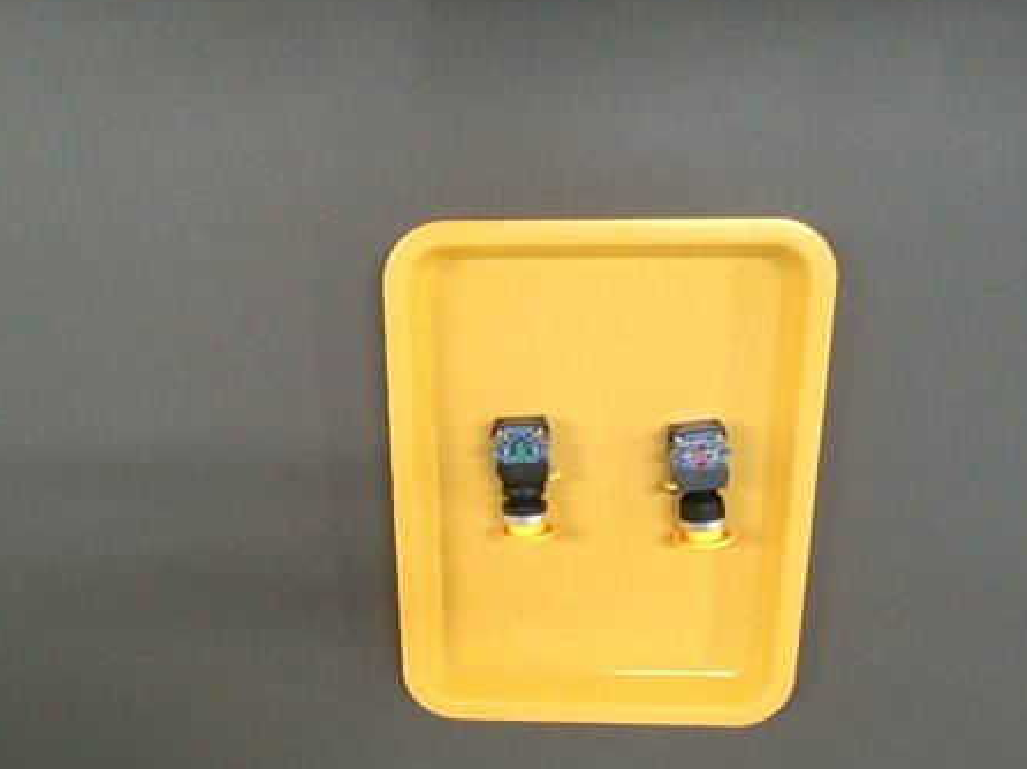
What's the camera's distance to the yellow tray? around 55.7 cm
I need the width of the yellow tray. around 26.2 cm
